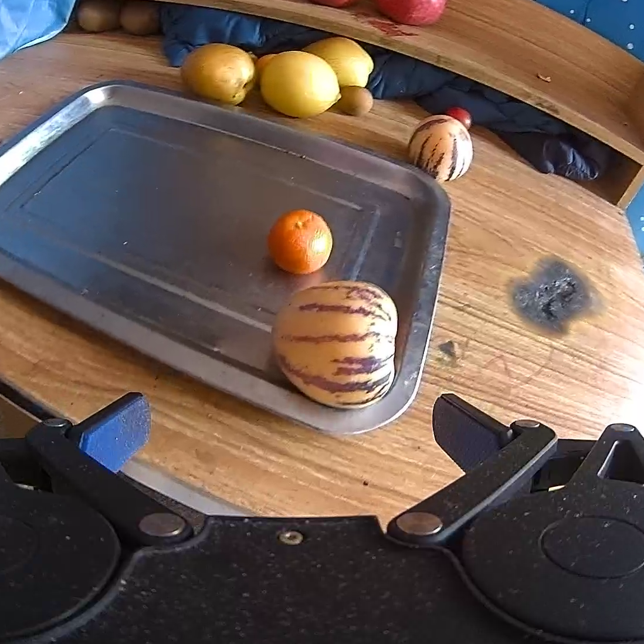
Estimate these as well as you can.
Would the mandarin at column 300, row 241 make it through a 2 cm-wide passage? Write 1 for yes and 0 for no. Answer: 0
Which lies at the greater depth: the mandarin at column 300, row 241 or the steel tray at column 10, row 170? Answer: steel tray
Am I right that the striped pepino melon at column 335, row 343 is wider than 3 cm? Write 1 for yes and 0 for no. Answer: 1
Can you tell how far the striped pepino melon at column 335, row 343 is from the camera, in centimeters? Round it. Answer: 16
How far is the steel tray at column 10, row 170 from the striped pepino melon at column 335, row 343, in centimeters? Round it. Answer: 26
